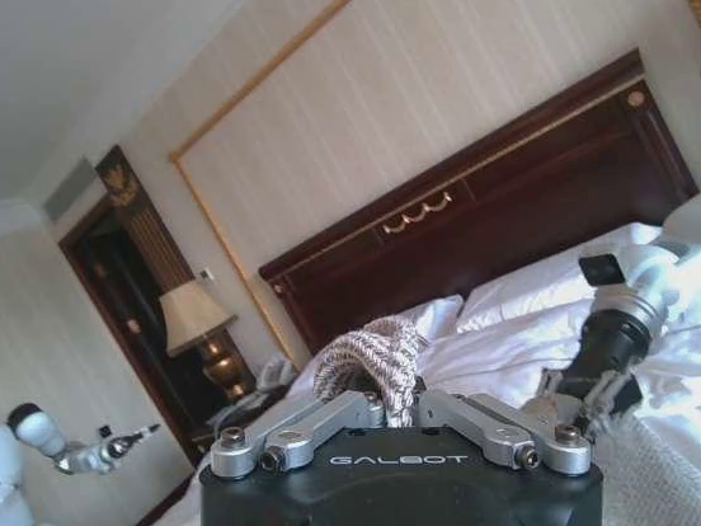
the point at 534,193 depth from viewpoint: 6.3 feet
camera-to-point at 259,405 distance: 8.1 feet
distance the point at 8,297 to the point at 534,193: 11.2 feet
the point at 541,325 depth value: 4.3 feet
the point at 156,47 vs the point at 657,217 nearer camera: the point at 657,217
